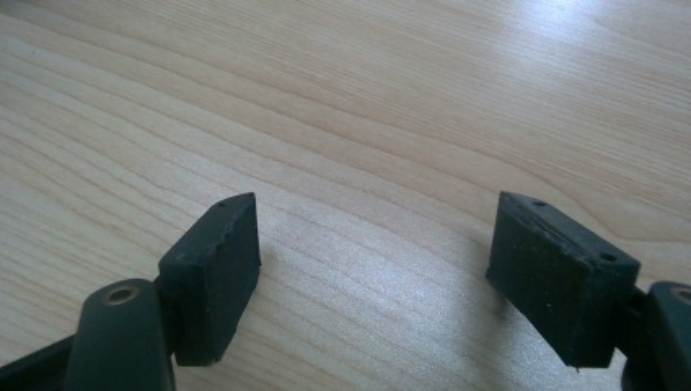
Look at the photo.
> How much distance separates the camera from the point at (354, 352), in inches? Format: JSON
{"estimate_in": 3.7}
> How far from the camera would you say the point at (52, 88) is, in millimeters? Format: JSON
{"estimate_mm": 144}
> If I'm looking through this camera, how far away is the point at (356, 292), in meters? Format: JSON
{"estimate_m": 0.103}
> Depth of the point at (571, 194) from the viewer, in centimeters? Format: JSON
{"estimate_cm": 11.8}
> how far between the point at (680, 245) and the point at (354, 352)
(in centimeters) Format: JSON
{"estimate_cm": 10.5}
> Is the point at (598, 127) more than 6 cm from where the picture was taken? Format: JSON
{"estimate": true}
